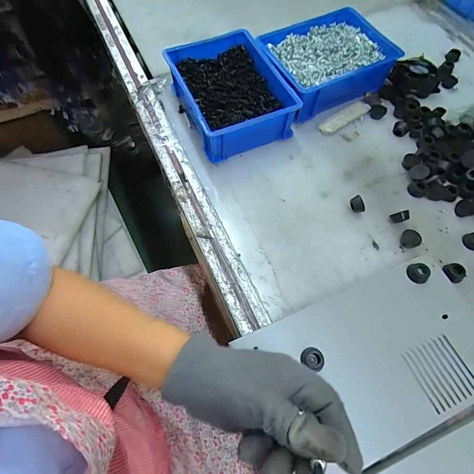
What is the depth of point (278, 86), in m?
0.444
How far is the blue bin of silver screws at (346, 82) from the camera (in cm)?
51.2
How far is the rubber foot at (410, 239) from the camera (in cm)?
40.0
